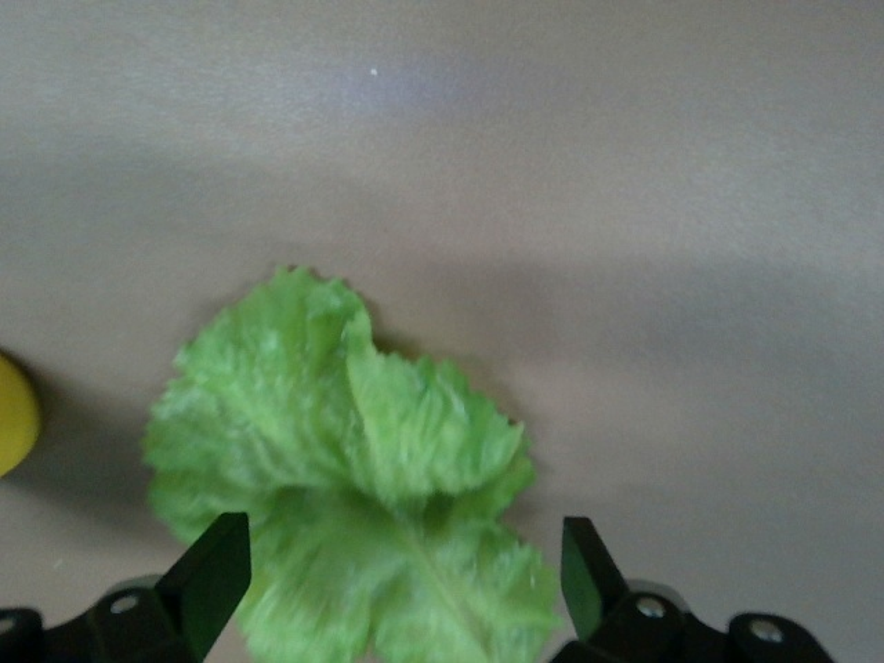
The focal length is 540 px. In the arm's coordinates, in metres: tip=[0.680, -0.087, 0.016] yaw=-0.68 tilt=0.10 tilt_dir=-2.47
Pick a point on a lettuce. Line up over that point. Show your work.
Lettuce: at (373, 473)
Where the gripper would land: (411, 521)
Gap right in the picture ~ -0.011 m
Gap up in the picture ~ 0.017 m
Picture right, in the arm's axes = (cos(yaw), sin(yaw)) = (cos(-0.68), sin(-0.68)) = (0.778, -0.629)
Picture up, in the arm's axes = (-sin(yaw), cos(yaw)) = (0.629, 0.778)
Move = gap right * picture right + gap up * picture up = -0.011 * (0.778, -0.629) + 0.017 * (0.629, 0.778) = (0.002, 0.020) m
Goal = tip + move = (0.680, -0.087) + (0.002, 0.020) = (0.682, -0.067) m
Length of the move = sqrt(0.002**2 + 0.020**2) = 0.02010 m
Already lined up (within 0.02 m)? 0.02010 >= 0.02, so no
